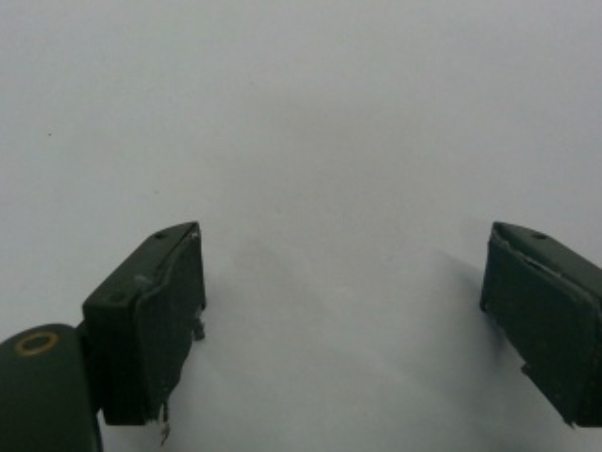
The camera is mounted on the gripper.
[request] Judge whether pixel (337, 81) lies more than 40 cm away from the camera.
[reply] No.
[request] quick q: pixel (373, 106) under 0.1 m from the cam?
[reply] No.
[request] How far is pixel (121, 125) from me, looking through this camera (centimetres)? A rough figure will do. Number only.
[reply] 15
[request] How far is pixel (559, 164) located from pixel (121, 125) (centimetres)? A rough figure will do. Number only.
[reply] 16
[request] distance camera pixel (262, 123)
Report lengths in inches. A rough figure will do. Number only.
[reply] 6
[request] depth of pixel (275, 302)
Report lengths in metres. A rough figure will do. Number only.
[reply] 0.13
